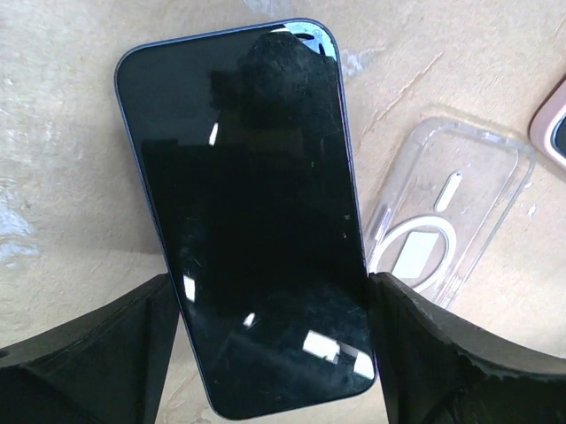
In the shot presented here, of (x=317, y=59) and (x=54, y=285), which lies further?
(x=54, y=285)

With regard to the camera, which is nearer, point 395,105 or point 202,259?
point 202,259

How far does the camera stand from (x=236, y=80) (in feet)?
0.38

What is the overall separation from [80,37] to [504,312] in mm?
295

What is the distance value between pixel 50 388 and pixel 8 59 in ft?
0.32

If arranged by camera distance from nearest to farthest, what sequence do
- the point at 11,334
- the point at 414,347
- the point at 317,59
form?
the point at 414,347, the point at 317,59, the point at 11,334

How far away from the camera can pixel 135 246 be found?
0.514ft

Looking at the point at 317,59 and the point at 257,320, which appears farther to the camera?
the point at 257,320

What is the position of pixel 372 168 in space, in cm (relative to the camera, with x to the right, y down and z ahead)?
(4.0, -1.9, 17.0)

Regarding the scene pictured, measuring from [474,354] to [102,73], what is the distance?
0.421 ft

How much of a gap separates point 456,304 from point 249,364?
0.520 ft

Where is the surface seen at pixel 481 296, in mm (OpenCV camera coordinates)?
(132, 56, 247)

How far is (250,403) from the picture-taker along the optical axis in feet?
0.51

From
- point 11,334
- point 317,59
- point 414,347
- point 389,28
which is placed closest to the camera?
point 414,347

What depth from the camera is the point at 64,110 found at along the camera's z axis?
0.409 ft

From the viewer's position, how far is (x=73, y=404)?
74 millimetres

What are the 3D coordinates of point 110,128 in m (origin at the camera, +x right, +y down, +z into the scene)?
(-0.059, -0.028, 0.132)

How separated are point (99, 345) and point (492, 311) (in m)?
0.26

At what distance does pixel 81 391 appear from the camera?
0.08 meters

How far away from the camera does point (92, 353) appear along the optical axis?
8.1 centimetres

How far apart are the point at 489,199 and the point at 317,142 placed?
129 mm

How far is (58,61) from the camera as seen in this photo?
0.386ft

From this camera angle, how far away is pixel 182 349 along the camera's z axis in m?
0.19
